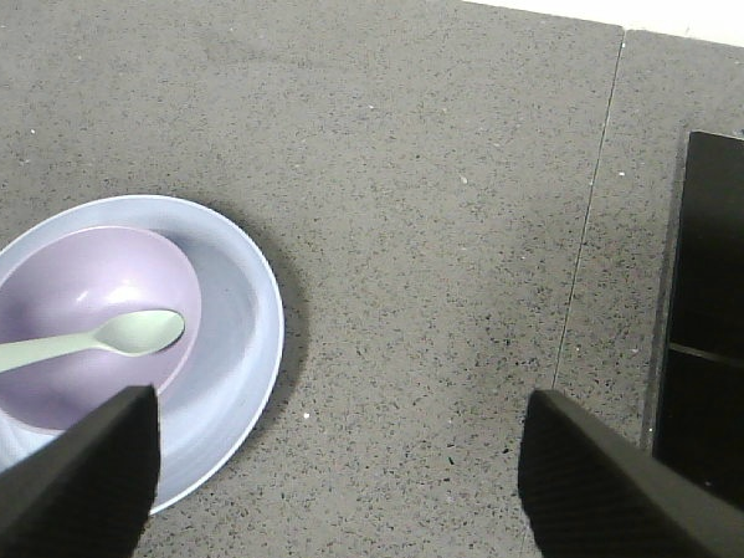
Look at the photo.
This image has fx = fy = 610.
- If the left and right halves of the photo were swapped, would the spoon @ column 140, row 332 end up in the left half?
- No.
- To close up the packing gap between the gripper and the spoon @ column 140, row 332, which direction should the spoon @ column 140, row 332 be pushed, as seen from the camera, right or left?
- Right.
